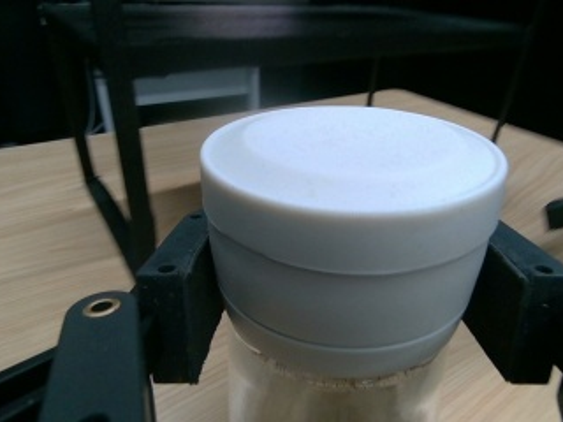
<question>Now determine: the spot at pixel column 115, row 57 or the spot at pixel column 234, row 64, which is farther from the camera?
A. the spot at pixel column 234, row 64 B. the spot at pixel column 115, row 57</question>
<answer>A. the spot at pixel column 234, row 64</answer>
